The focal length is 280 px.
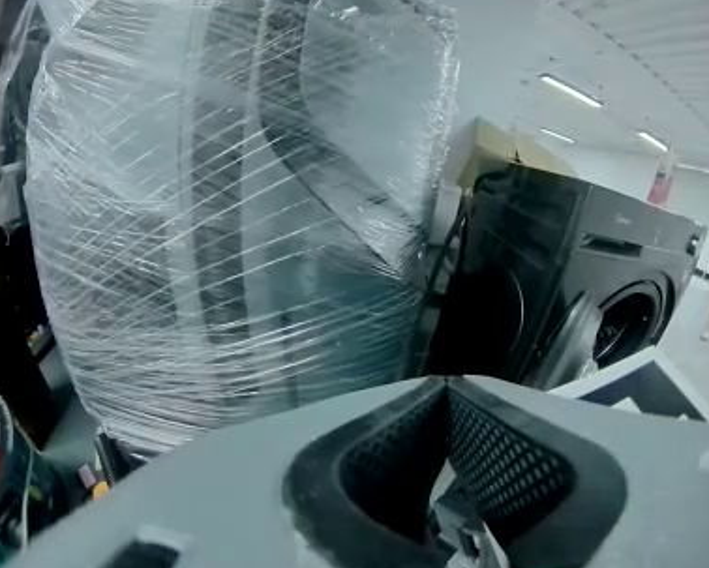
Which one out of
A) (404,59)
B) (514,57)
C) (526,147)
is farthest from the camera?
(514,57)

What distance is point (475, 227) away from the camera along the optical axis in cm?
86.3

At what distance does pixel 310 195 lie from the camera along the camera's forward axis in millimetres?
330

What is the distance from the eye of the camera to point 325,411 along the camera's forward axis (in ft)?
0.32

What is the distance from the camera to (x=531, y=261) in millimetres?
537

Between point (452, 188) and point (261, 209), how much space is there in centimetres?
125.1

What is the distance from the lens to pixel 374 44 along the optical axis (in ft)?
0.87

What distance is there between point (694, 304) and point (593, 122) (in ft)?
12.89

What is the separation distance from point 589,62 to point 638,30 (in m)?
0.98

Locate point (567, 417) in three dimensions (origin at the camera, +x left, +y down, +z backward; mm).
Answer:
(-59, 43, -66)

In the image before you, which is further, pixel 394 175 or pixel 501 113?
pixel 501 113

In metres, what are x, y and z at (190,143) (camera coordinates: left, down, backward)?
(0.183, -0.139, -0.278)

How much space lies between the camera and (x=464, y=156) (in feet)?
5.34

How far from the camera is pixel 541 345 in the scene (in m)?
0.52

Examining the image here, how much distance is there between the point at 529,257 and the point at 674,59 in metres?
3.46

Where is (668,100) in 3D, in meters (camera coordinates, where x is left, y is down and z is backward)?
(-3.972, -2.365, -1.704)

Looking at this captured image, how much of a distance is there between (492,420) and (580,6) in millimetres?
3343

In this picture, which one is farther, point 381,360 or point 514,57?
point 514,57

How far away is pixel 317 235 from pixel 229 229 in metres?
0.10

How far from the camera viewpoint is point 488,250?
0.75 metres

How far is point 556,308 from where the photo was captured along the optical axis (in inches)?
18.62

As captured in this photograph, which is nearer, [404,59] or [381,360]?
[404,59]

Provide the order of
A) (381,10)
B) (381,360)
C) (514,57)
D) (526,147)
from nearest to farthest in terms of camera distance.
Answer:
(381,10) → (381,360) → (526,147) → (514,57)
